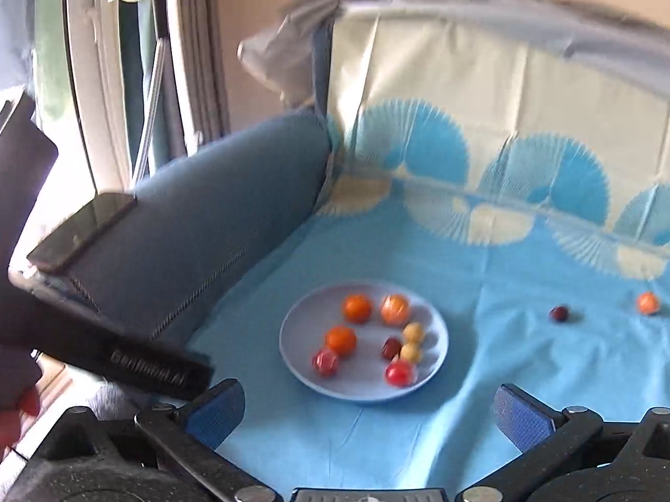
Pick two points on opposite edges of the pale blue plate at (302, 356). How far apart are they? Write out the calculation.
Physical size ≈ 18.9 cm
Opposite edges: (281, 325), (445, 356)
Apparent size = √((445 - 281)² + (356 - 325)²) = 167 px
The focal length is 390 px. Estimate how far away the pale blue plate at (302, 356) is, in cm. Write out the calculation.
Depth = focal length × physical size / apparent size = 390 × 18.9 / 167 = 44.1 cm
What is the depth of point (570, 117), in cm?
58.9
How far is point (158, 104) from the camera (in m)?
0.737
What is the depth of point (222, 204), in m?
0.495
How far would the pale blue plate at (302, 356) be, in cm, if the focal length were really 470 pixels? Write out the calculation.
Depth = focal length × physical size / apparent size = 470 × 18.9 / 167 = 53.2 cm
